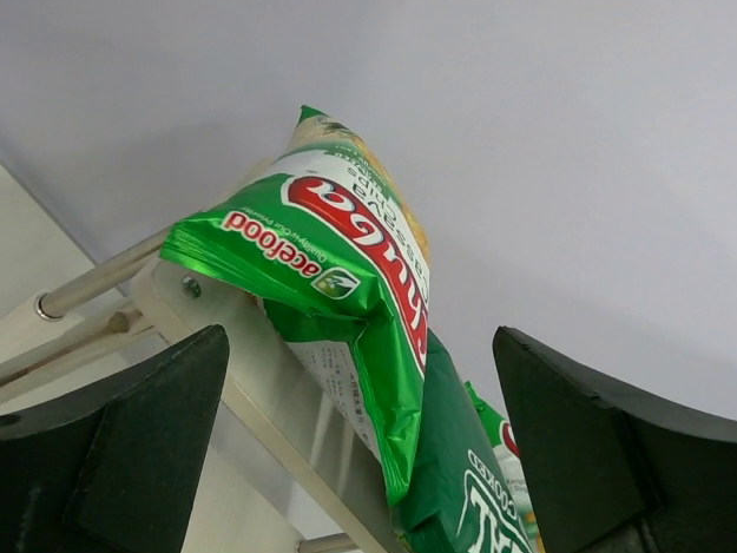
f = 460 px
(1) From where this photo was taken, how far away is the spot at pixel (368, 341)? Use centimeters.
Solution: It's roughly 20.8 cm from the lens.
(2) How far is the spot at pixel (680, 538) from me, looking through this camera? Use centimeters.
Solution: Depth: 6.7 cm.
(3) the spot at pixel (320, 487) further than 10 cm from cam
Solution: Yes
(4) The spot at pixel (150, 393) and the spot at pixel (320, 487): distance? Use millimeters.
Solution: About 201 mm apart.
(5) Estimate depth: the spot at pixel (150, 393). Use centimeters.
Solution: 9.6 cm.
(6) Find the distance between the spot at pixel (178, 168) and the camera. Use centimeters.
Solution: Roughly 53.2 cm.
